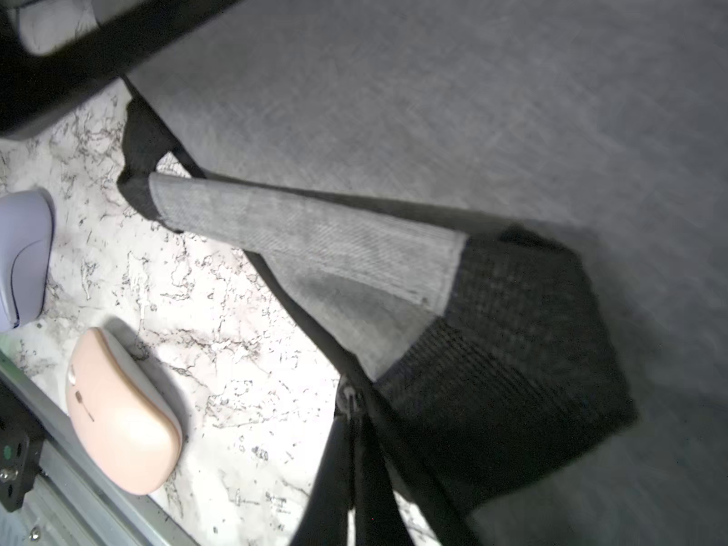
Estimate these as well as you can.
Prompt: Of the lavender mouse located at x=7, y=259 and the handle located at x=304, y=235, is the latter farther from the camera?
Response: No

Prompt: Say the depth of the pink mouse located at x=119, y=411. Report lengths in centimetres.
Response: 17.8

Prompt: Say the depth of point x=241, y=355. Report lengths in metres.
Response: 0.176

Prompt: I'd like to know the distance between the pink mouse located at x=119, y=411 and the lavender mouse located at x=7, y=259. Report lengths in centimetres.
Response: 16.1

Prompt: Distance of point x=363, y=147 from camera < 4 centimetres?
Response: No

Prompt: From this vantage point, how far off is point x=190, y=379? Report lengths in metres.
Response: 0.189

